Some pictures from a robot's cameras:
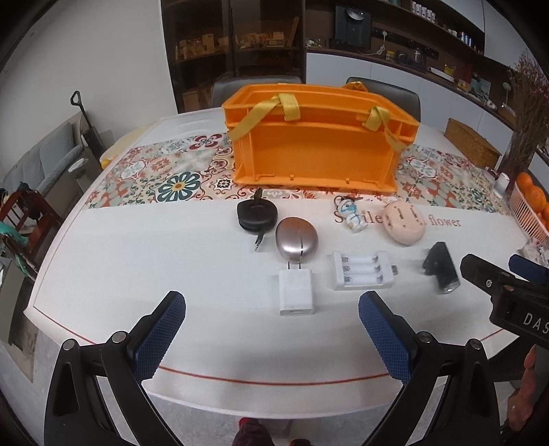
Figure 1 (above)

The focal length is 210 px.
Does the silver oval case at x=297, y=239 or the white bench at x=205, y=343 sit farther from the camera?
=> the silver oval case
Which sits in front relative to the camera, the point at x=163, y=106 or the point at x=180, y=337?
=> the point at x=180, y=337
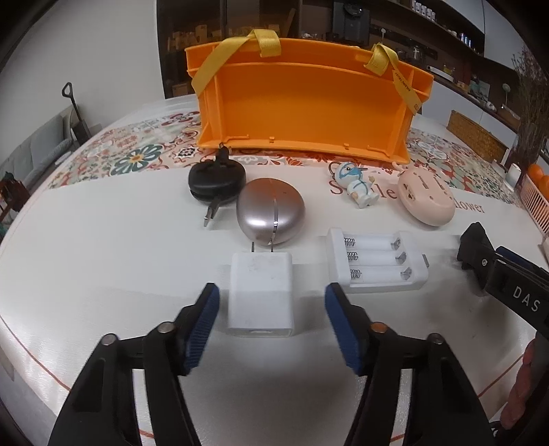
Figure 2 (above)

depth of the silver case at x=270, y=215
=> 14.1 cm
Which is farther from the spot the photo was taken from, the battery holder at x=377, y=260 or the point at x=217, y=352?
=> the battery holder at x=377, y=260
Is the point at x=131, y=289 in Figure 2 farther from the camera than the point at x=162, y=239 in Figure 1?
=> no
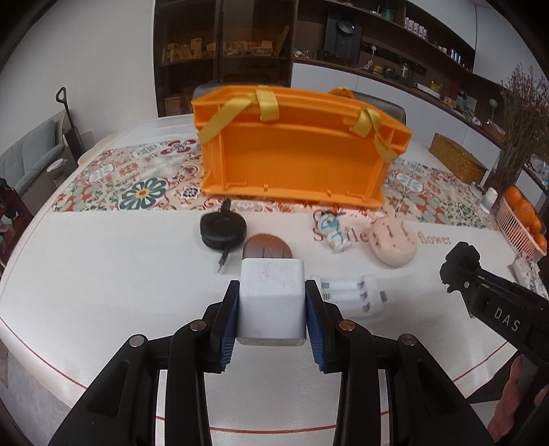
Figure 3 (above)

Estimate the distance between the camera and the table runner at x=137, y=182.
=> 33.6 cm
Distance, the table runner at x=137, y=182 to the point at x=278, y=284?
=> 36.8 cm
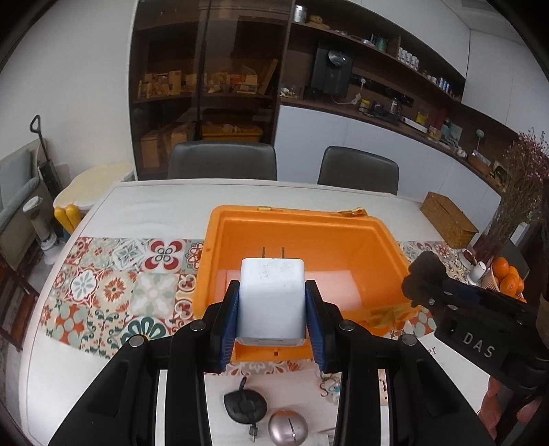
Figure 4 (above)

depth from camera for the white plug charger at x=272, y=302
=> 9.7 cm
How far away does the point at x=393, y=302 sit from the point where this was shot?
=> 27.6 cm
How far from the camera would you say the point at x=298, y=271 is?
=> 10.7 cm
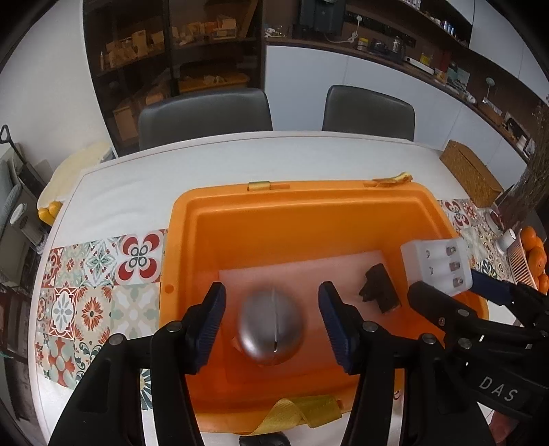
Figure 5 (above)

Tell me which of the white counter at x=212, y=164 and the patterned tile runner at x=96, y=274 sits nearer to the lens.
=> the patterned tile runner
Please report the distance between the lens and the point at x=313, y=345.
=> 23.7 cm
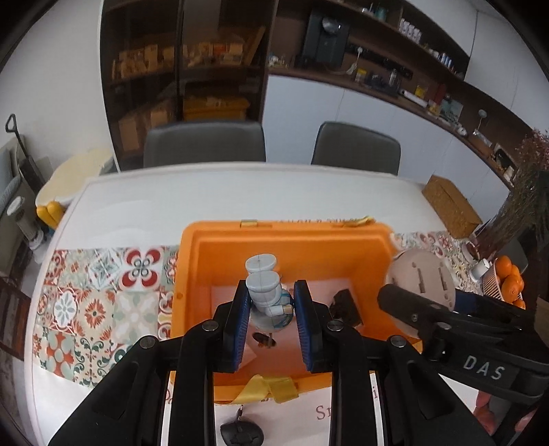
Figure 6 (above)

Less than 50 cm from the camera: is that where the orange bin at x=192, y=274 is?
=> yes
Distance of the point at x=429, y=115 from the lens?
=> 106.7 cm
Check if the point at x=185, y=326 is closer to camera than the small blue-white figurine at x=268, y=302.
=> no
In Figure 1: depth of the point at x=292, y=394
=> 15.7 cm
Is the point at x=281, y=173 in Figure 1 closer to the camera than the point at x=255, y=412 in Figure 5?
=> no
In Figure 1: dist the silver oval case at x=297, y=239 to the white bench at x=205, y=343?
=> 15.6 cm
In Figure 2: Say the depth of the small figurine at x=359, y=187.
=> 18.4 cm
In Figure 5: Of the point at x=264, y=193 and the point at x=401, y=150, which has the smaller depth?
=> the point at x=264, y=193
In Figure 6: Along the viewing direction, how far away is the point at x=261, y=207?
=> 49.1 cm
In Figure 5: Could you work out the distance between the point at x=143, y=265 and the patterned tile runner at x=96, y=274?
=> 10.7 cm
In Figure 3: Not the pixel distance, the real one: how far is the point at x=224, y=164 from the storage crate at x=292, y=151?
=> 9.2 cm
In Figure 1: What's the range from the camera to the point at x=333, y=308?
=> 21.5 cm
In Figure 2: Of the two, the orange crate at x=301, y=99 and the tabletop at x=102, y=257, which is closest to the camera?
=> the tabletop
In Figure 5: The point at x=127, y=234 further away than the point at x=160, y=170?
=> no
